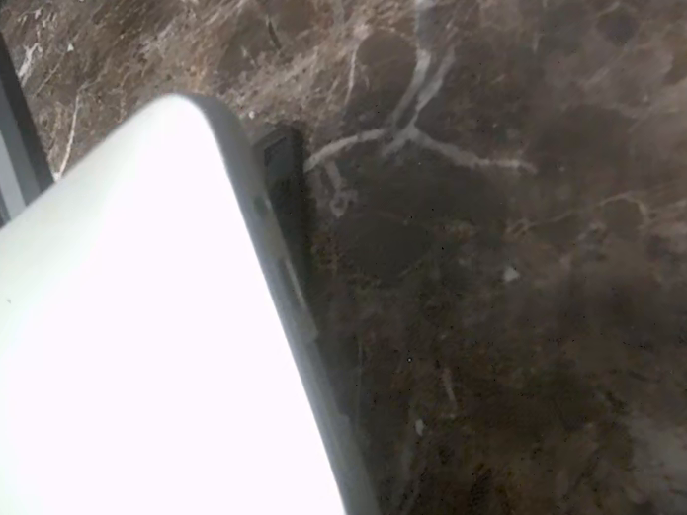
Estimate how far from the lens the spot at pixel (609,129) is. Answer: It's about 17.1 cm away.
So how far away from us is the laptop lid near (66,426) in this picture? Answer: I'd say 12.7 cm.
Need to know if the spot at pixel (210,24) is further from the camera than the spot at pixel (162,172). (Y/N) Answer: Y.
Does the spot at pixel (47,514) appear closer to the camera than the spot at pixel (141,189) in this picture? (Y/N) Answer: N.
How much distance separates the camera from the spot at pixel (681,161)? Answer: I'd estimate 15.8 cm.
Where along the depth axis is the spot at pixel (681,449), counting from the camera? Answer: I'd estimate 14.2 cm.
